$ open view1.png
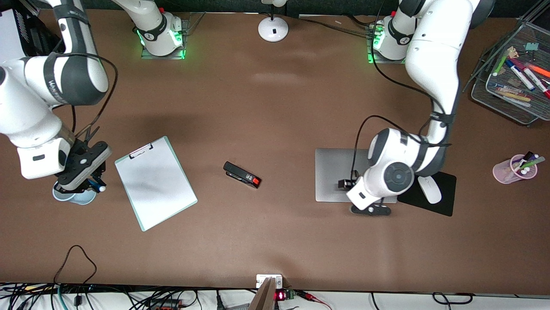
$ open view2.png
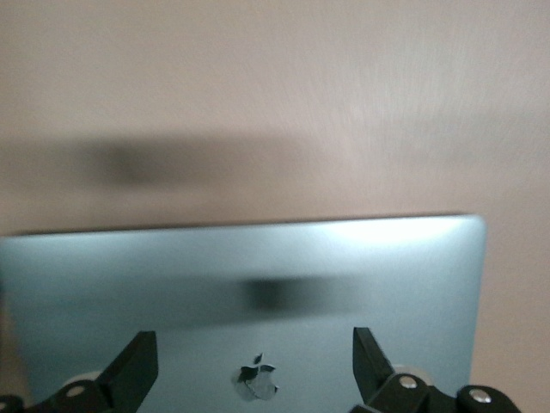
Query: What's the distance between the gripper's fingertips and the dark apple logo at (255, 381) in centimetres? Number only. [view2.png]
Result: 8.7
